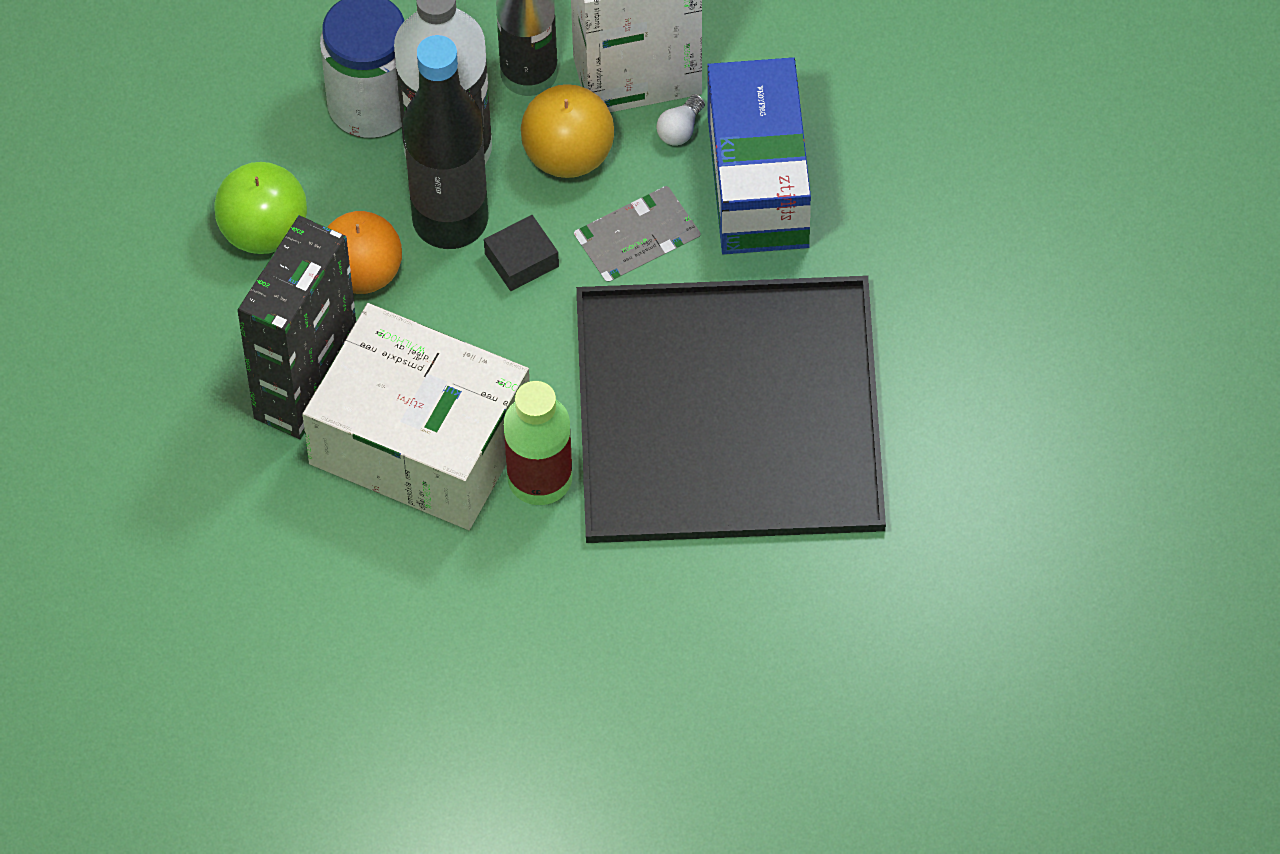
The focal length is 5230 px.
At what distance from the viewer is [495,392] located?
3.934 meters

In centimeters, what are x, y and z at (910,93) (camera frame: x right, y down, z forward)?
(21.5, -26.5, 415.7)

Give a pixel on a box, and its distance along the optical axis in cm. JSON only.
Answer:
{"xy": [758, 156], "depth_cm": 403.8}

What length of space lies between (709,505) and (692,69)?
1.232 feet

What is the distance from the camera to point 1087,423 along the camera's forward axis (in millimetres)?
4004

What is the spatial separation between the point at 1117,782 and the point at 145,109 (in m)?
0.956

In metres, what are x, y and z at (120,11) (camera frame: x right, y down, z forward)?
(-0.418, -0.334, 4.206)

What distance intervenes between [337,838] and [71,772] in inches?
8.11

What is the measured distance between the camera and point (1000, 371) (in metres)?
4.028

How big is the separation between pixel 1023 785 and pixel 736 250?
1.661 feet

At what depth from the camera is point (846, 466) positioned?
3.984 metres

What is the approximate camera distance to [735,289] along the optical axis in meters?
4.062

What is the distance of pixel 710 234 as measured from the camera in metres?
4.093

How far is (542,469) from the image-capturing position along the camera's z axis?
3.927 meters

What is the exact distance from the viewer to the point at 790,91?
160.14 inches

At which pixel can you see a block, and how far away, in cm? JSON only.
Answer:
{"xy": [521, 252], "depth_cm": 406.1}

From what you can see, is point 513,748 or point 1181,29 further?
point 1181,29
